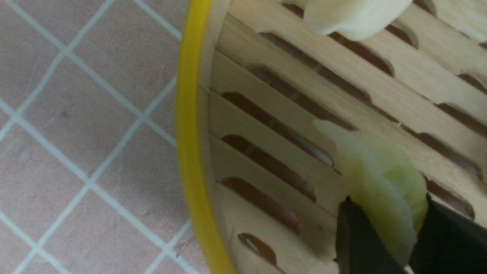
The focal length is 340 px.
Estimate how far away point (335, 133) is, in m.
0.128
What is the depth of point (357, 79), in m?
0.130
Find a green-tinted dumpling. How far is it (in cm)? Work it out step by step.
Location: (381, 179)
Endpoints: (351, 198), (407, 157)
Size in the image = sqrt((407 - 351)^2 + (198 - 157)^2) = 69 px
Physical size: about 2.3 cm
Depth = focal length * physical size / size in the image = 340 * 2.3 / 69 = 11.3 cm
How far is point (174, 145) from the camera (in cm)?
15.8
